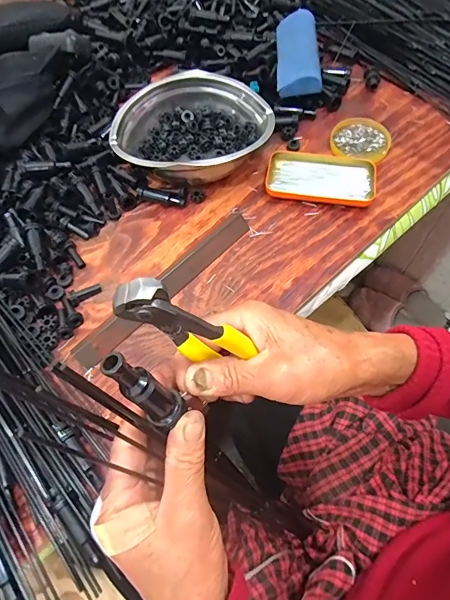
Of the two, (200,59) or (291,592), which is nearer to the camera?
(291,592)

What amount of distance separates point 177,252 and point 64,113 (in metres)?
0.294

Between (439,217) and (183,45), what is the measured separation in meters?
0.810

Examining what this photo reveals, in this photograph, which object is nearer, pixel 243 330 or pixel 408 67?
pixel 243 330

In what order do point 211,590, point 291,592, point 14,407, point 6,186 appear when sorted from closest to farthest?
1. point 211,590
2. point 14,407
3. point 291,592
4. point 6,186

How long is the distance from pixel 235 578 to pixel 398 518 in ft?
0.810

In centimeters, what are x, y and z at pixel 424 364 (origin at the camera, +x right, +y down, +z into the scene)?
(13.4, 4.3, 27.0)

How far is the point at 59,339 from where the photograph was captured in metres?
0.465

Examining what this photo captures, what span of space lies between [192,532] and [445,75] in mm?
741

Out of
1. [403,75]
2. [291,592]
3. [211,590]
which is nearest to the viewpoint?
[211,590]

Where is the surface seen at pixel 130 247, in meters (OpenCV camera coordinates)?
(-0.124, -0.068, 0.528)

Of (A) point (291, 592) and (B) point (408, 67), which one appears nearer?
(A) point (291, 592)

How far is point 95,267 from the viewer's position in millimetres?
514

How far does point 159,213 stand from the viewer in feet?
1.804

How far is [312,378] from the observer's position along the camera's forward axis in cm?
24.1

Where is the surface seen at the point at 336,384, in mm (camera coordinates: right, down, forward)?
(68, 52, 247)

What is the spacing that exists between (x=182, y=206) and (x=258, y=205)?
0.340ft

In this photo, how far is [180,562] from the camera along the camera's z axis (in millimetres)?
219

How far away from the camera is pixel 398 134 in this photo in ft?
1.980

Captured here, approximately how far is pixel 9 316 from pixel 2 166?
25.7cm

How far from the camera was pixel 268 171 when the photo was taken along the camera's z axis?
1.842 ft

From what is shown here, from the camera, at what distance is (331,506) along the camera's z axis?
1.577ft

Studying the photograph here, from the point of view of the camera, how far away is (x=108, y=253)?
52.4 centimetres
